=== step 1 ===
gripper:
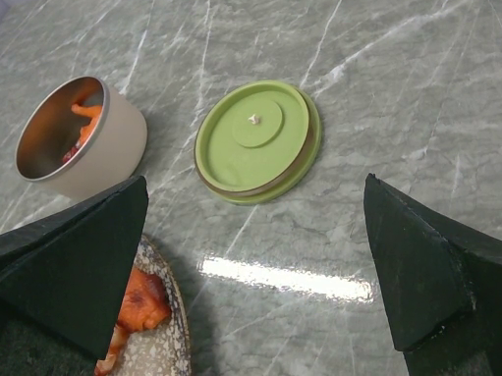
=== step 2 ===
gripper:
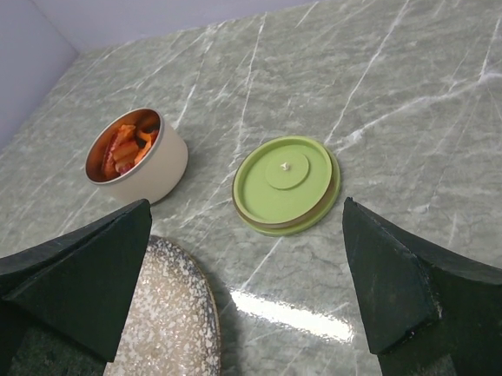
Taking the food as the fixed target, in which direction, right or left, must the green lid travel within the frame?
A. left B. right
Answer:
A.
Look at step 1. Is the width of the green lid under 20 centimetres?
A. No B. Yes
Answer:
B.
